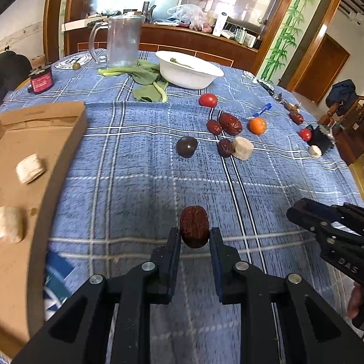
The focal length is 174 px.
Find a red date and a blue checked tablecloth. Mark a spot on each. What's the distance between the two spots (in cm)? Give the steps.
Red date: at (194, 230), depth ≈ 11.6 cm
Blue checked tablecloth: at (128, 178), depth ≈ 17.5 cm
Gap across the image ≈ 8.1 cm
Depth gap = 17.5 - 11.6 = 5.9 cm
Total distance = √(gap across the image² + depth gap²) = √(8.1² + 5.9²) = 10.0 cm
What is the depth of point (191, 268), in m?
0.142
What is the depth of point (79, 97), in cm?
23.5
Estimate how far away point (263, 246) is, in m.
0.171
